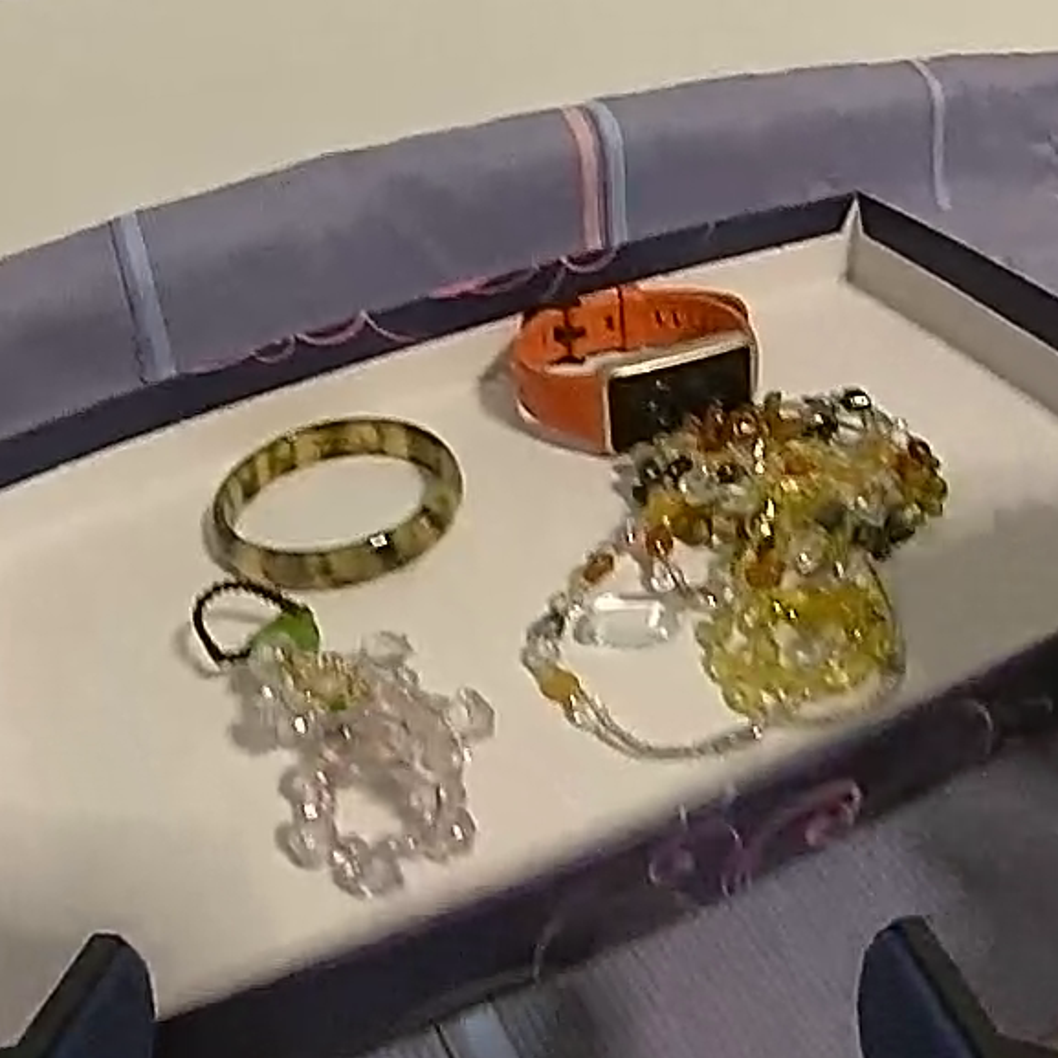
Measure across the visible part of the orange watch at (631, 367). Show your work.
Physical span ≈ 6.4 cm
Edge pixels: (515, 398), (753, 335)
Span in pixels = √((753 − 515)² + (398 − 335)²) = 246 px
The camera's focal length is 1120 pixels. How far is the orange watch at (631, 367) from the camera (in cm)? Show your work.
Distance from the camera = focal length × physical span ÷ span in pixels = 1120 × 6.4 ÷ 246 = 29.1 cm
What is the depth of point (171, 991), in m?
0.181
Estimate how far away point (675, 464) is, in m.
0.260
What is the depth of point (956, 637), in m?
0.224
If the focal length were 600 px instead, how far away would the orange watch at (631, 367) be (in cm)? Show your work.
Distance from the camera = focal length × physical span ÷ span in pixels = 600 × 6.4 ÷ 246 = 15.6 cm
